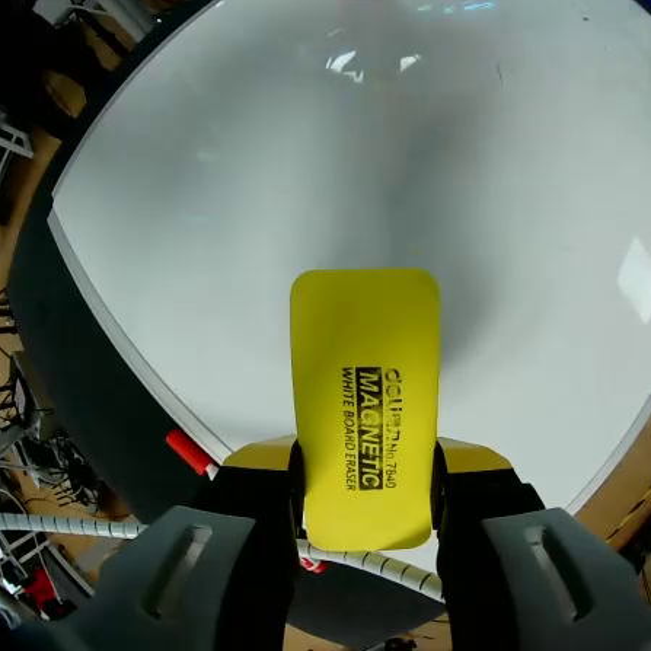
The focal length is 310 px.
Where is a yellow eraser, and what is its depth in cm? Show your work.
Location: (364, 324)
Edge pixels: (296, 409), (436, 409)
Size in pixels = 436 − 296 = 140 px
Actual size ≈ 4.3 cm
Distance = focal length × actual size / size in pixels = 310 × 4.3 / 140 = 9.5 cm
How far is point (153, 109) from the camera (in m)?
0.177
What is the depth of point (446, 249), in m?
0.169
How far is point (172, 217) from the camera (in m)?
0.176
